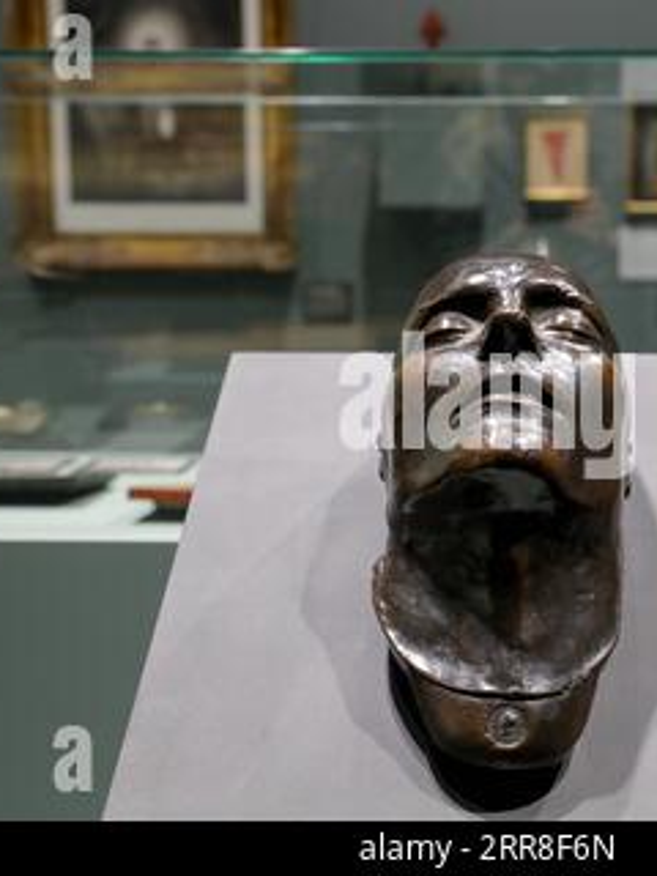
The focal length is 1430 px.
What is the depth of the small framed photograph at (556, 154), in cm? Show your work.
Edge pixels: (556, 116), (556, 202)
Physical size ≈ 11.0 cm
Size in the image = 202 - 116 = 86 px
Depth = focal length * physical size / size in the image = 1430 * 11.0 / 86 = 182.9 cm
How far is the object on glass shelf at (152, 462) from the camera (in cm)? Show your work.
Edge pixels: (93, 456), (197, 458)
Physical size ≈ 13.9 cm
Size in the image = sqrt((197 - 93)^2 + (458 - 456)^2) = 104 px
Depth = focal length * physical size / size in the image = 1430 * 13.9 / 104 = 191.1 cm
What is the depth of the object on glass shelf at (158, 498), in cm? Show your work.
Edge pixels: (127, 496), (192, 494)
Physical size ≈ 8.1 cm
Size in the image = sqrt((192 - 127)^2 + (496 - 494)^2) = 65 px
Depth = focal length * physical size / size in the image = 1430 * 8.1 / 65 = 178.2 cm
